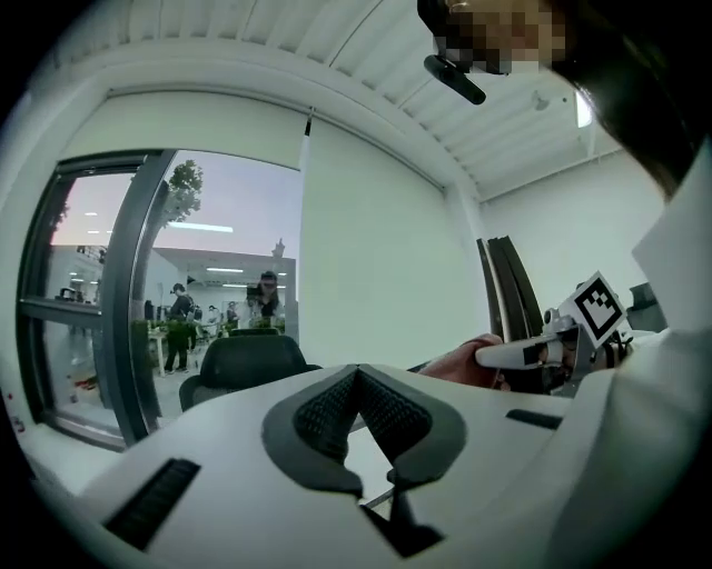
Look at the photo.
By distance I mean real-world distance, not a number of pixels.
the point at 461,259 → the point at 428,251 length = 698 millimeters
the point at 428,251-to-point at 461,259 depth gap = 380 millimeters
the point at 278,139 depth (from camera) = 785 millimeters
